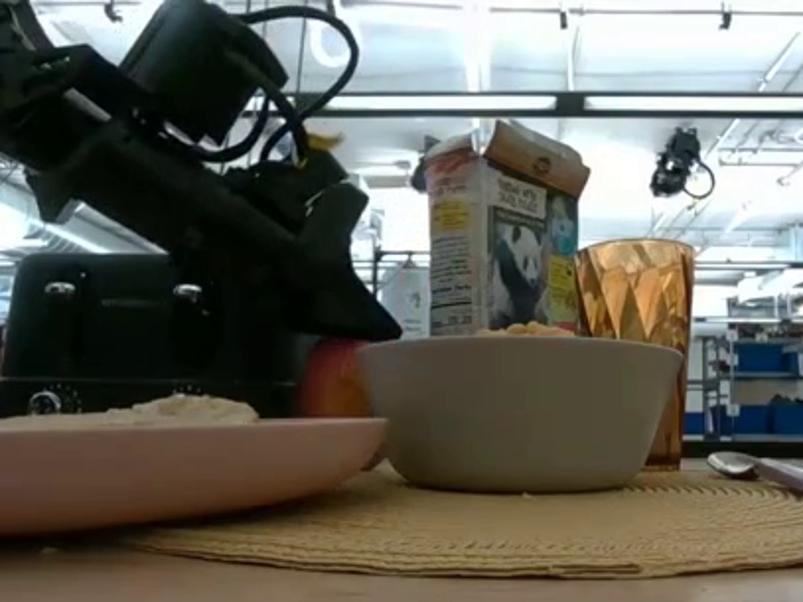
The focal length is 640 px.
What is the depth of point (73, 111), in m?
0.366
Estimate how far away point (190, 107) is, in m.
0.357
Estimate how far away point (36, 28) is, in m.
0.393
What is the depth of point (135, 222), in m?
0.364
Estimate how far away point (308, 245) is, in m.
0.327
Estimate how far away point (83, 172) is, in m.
0.345
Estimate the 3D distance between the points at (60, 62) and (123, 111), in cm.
3.7
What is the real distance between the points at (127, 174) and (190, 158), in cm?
3.6
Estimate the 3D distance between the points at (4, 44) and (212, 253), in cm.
15.2
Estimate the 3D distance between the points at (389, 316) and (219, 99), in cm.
16.3
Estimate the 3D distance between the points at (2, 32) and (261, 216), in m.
0.163
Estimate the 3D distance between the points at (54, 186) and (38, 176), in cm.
1.1
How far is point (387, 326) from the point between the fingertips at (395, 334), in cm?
1.4
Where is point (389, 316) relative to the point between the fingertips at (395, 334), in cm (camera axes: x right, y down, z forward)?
-0.2, -1.2, -1.1
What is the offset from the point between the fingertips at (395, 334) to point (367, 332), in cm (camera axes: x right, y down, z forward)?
-1.5, -0.1, -2.0
